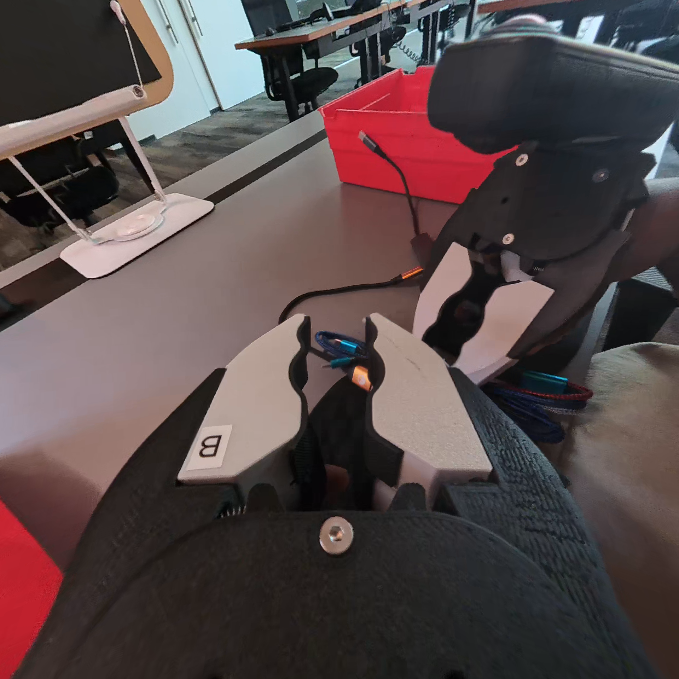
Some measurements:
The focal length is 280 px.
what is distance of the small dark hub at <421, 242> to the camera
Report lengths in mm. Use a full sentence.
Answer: In camera coordinates, the small dark hub at <421, 242> has a depth of 332 mm.
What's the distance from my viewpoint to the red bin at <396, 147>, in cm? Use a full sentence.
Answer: Relative to the camera, the red bin at <396, 147> sits at a depth of 36.7 cm.
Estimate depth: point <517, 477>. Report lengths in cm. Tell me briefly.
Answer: Point <517, 477> has a depth from the camera of 6.2 cm.
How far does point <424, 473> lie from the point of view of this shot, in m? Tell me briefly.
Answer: Looking through the camera, point <424, 473> is about 0.063 m away.
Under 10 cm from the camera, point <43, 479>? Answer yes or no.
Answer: No.
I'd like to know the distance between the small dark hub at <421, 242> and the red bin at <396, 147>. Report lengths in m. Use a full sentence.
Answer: The red bin at <396, 147> lies at a distance from the small dark hub at <421, 242> of about 0.141 m.
